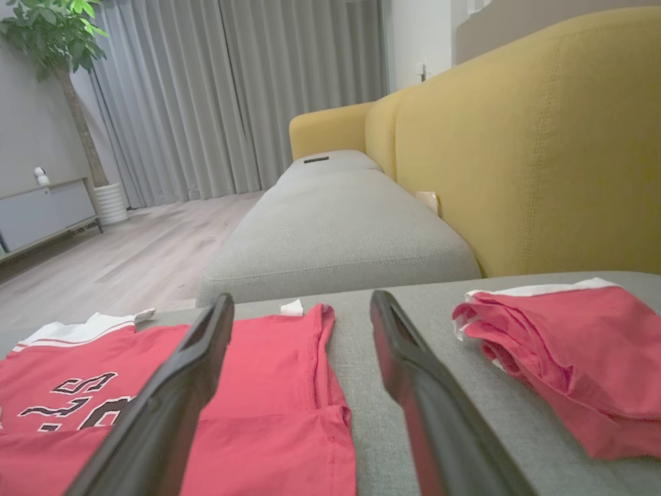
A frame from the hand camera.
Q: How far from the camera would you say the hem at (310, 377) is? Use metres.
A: approximately 0.257 metres
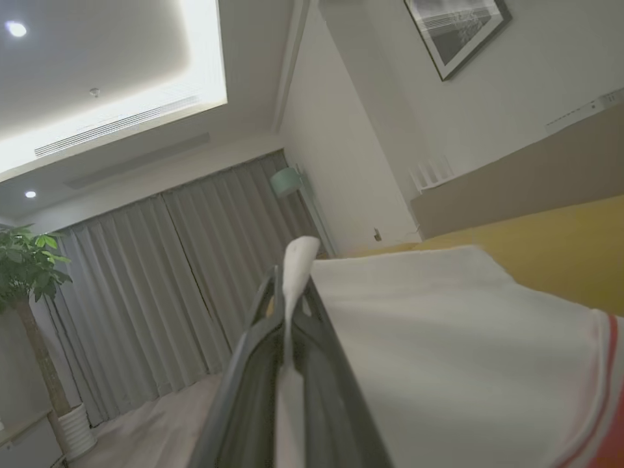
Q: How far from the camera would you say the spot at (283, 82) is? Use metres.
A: approximately 2.871 metres
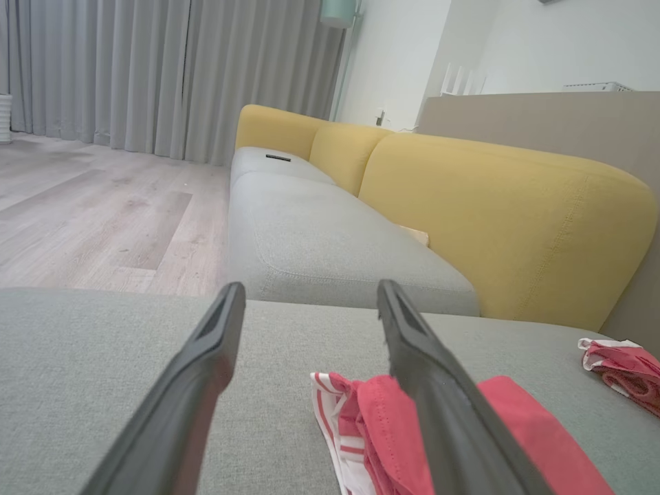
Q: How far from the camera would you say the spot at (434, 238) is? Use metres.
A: approximately 1.114 metres
